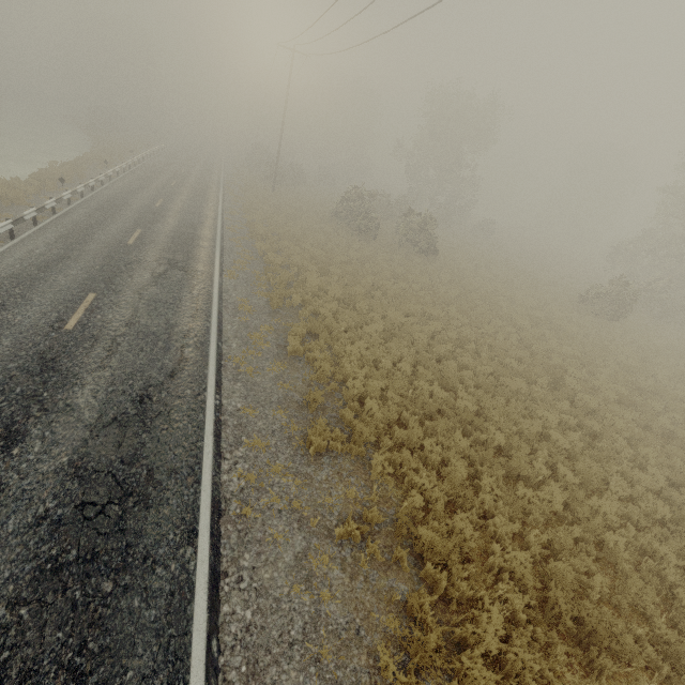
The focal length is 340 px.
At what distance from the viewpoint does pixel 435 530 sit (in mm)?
6680

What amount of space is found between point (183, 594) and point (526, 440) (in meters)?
9.00

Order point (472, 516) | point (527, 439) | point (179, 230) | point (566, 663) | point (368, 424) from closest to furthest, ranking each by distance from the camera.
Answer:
1. point (566, 663)
2. point (472, 516)
3. point (368, 424)
4. point (527, 439)
5. point (179, 230)

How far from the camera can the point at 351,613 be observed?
17.3 feet

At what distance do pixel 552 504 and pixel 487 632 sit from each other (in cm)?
340

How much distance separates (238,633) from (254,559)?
99 centimetres

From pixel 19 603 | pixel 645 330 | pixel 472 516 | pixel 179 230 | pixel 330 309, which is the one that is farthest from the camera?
pixel 645 330

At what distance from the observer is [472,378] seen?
12.2m

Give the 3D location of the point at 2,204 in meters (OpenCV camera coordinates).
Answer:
(-16.26, -6.58, 16.39)

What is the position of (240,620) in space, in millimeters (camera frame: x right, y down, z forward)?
(-1456, 3956, 4879)

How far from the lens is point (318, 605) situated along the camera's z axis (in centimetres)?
527

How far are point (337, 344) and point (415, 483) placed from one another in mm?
5630

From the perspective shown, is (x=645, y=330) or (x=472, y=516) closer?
(x=472, y=516)

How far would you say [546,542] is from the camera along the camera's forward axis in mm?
6969

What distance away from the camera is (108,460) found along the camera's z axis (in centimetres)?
625

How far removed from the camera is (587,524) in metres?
7.48

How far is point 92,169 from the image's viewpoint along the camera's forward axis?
26.8 meters

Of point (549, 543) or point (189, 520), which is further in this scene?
point (549, 543)

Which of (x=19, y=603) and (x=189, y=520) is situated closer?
(x=19, y=603)

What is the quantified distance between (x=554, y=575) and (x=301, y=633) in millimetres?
4696

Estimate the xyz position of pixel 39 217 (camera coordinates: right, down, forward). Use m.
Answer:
(-13.82, -5.68, 15.60)

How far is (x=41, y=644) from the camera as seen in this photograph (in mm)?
4078
